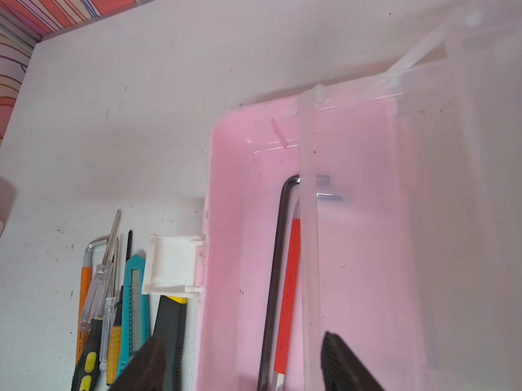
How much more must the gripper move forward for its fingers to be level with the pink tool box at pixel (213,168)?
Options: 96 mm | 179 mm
179 mm
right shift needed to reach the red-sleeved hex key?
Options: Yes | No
Yes
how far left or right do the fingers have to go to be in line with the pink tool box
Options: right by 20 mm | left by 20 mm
left by 20 mm
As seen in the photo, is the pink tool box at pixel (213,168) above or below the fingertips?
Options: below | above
above
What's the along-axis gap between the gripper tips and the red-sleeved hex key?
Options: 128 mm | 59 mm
128 mm
